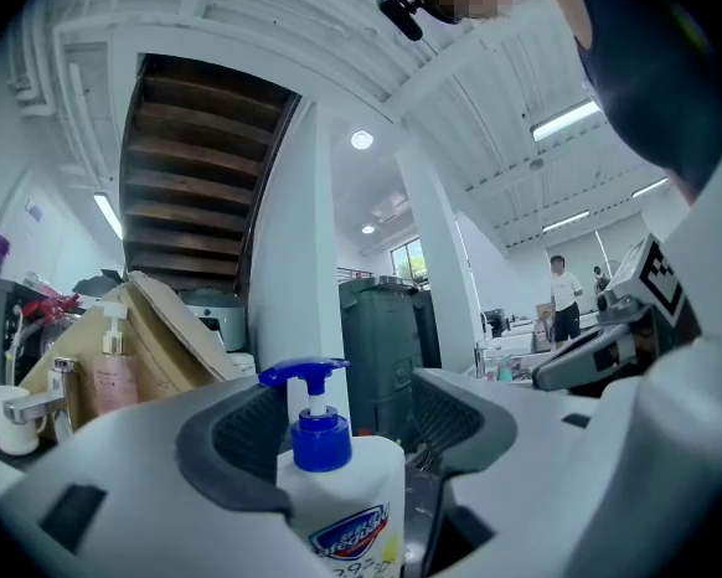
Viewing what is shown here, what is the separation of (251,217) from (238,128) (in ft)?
2.582

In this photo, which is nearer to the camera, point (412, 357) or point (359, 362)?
point (359, 362)

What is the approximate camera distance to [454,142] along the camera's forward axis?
1.653m

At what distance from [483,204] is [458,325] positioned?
2877 mm

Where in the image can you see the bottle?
(350,511)

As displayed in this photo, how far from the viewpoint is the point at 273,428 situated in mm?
76

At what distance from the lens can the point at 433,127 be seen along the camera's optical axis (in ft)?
4.888

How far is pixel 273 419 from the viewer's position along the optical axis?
0.252 ft

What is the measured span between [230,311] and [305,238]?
0.788m

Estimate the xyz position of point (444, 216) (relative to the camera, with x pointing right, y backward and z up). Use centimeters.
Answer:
(57.7, -117.7, 49.4)

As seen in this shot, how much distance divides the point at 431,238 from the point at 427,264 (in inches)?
7.35

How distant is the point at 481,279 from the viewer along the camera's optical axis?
4.919 meters

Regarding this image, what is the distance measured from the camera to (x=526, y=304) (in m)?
3.983

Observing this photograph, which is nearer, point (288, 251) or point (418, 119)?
point (288, 251)

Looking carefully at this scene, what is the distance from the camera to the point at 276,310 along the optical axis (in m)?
1.097

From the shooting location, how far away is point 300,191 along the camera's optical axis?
0.928m

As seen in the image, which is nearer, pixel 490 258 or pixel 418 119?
pixel 418 119

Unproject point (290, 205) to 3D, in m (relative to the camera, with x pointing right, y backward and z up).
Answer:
(-0.429, -1.045, 0.517)
